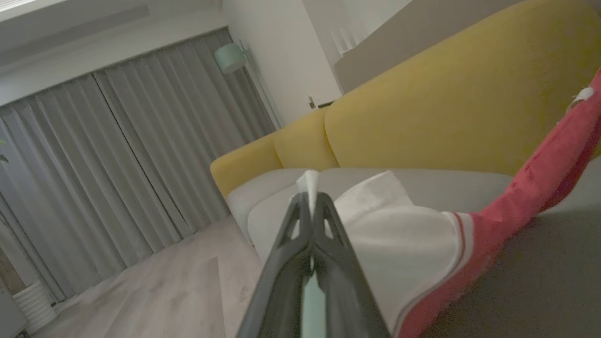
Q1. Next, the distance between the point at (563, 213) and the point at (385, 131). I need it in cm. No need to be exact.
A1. I'd say 74 centimetres.

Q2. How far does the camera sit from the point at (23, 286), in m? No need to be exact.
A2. The depth is 2.33 metres.

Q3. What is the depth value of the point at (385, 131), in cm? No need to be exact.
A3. Somewhere near 108 centimetres.

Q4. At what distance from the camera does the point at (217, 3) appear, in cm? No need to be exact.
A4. It's 331 centimetres away.

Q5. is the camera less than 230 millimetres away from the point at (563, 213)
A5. No

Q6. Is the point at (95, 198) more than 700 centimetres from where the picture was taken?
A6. No

